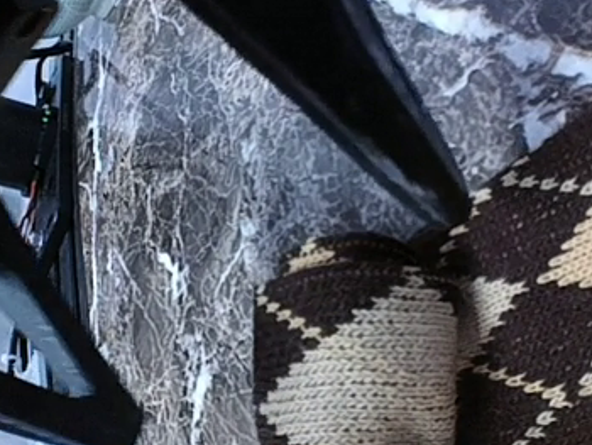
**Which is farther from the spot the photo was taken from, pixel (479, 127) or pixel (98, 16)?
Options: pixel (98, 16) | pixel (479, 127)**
pixel (98, 16)

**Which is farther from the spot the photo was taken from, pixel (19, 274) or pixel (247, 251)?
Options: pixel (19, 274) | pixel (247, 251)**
pixel (247, 251)

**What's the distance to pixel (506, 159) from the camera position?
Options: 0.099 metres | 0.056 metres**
0.099 metres

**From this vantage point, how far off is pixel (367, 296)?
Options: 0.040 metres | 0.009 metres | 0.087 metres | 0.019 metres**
0.087 metres

